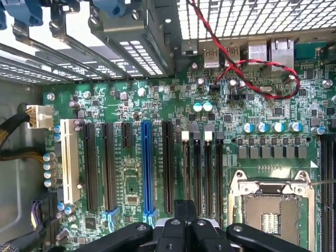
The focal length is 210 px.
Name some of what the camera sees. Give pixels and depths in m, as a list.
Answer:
- silver processor socket (273, 205): 0.193 m
- green motherboard (157, 104): 0.207 m

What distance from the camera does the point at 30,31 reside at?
104 mm

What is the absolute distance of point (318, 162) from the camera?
18.8cm

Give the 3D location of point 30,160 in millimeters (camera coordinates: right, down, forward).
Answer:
(-142, 34, 212)

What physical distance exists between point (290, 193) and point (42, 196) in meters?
0.245

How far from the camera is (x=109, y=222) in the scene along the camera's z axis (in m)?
0.203

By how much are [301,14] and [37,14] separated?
0.487 ft

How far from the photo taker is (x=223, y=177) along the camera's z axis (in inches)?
7.89

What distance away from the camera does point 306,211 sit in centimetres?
19.0

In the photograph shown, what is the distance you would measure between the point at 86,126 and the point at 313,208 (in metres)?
0.232

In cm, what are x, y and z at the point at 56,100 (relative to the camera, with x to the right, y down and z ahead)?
(-11.9, -3.0, 22.1)

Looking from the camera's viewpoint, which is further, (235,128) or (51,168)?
(51,168)

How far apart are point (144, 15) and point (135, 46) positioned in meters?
0.025

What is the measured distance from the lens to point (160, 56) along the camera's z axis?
5.65 inches

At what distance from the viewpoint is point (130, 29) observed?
9.7cm

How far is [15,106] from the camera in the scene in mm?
199

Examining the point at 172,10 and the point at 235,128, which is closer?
the point at 172,10
